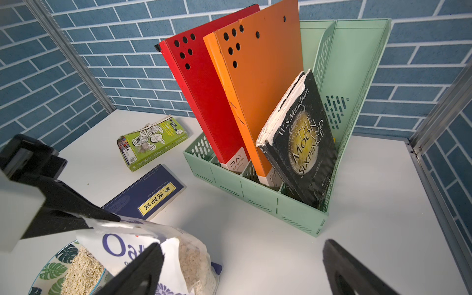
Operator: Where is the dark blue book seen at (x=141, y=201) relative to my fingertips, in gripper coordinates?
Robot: 25.3 cm left, 20.7 cm down, 26.6 cm forward
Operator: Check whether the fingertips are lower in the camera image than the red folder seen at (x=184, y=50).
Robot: yes
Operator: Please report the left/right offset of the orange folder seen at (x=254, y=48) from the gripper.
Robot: 2.2 cm right
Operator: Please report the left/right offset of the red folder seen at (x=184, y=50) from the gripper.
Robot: 8.4 cm left
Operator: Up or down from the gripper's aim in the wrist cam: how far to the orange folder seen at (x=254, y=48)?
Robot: 10.7 cm up
